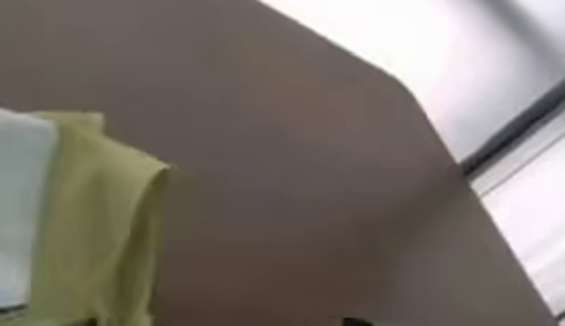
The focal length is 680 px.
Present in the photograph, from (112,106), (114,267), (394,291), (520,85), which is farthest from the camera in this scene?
(520,85)

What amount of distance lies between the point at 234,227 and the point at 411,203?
10.66 inches

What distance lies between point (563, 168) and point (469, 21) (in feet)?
1.64

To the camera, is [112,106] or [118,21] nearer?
[112,106]

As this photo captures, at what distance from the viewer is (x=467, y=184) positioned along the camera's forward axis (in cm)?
80.1

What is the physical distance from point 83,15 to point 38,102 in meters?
0.11

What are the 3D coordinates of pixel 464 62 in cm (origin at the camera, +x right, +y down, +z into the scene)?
(30.8, -17.1, 121.6)

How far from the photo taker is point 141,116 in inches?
16.45

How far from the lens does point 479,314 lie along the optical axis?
602mm

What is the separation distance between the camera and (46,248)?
27.9 centimetres

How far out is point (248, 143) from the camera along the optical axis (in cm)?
49.4

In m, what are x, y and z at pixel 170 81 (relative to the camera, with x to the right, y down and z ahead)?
(-0.079, -0.056, 0.467)

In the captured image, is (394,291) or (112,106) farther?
(394,291)

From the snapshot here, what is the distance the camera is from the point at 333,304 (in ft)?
1.46

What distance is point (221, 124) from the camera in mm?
483

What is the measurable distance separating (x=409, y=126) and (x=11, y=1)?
1.631 feet

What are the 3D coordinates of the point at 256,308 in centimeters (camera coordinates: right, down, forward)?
(-1.6, 8.3, 38.6)

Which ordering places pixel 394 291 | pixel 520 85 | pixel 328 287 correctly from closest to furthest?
1. pixel 328 287
2. pixel 394 291
3. pixel 520 85

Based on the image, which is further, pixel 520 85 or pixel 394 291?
pixel 520 85

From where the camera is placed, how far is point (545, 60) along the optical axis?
127.2 cm

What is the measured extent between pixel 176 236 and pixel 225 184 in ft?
0.25

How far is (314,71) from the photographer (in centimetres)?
68.1

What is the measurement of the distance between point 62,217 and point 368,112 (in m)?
0.47
